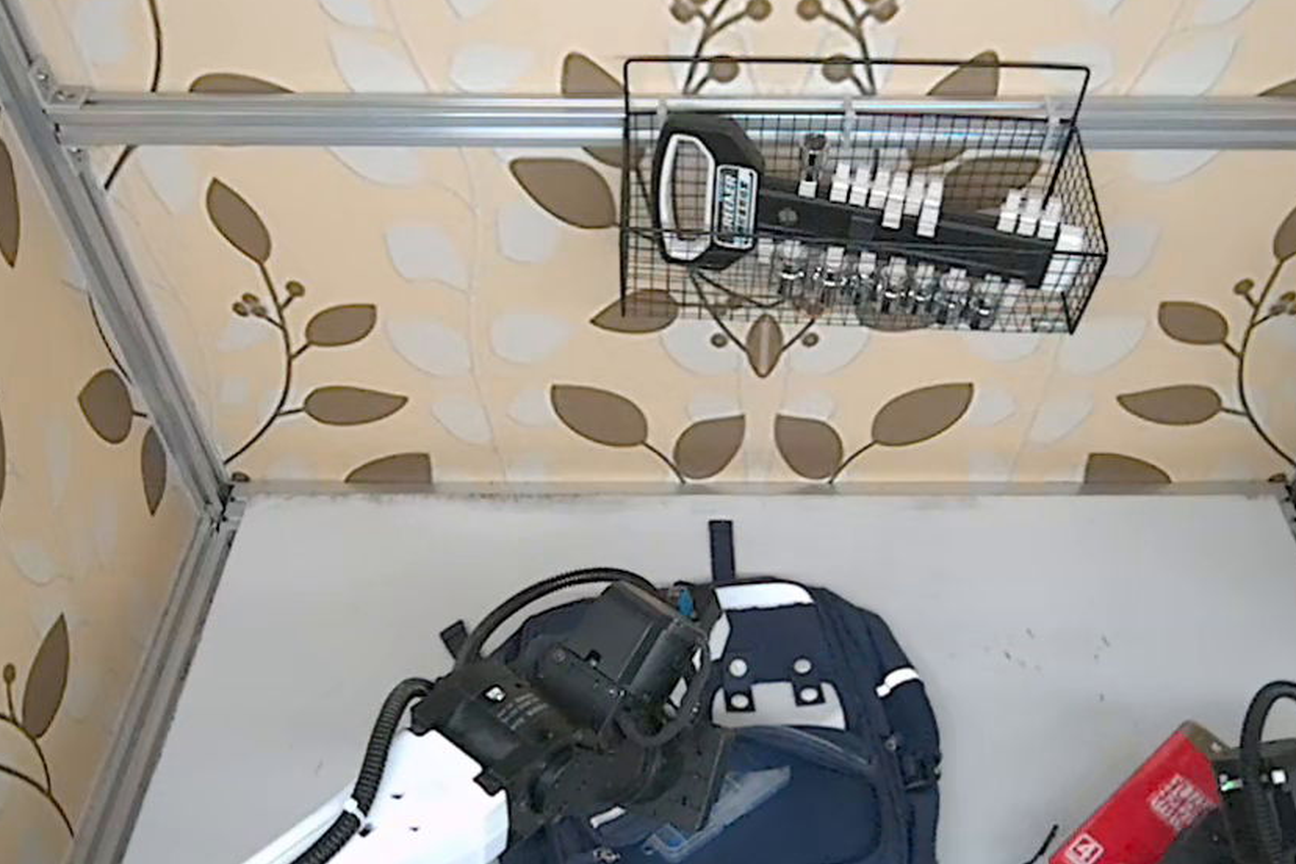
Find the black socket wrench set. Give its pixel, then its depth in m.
(811, 221), 0.865 m
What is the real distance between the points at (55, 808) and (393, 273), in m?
0.56
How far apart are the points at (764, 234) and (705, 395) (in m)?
0.29
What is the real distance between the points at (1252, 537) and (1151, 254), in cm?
33.6
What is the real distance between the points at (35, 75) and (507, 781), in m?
0.76
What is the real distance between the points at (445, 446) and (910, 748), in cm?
59.4
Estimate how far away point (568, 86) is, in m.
0.94
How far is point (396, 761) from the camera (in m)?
0.53
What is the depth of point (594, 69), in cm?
92.0
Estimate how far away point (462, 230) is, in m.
1.03
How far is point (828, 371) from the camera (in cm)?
114.9
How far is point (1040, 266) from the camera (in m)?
0.86
